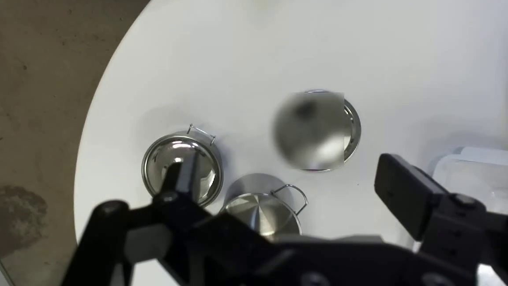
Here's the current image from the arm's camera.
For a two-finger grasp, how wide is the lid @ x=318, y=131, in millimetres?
Around 103mm, I'd say.

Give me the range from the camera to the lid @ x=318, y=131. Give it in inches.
About 15.3in from the camera.

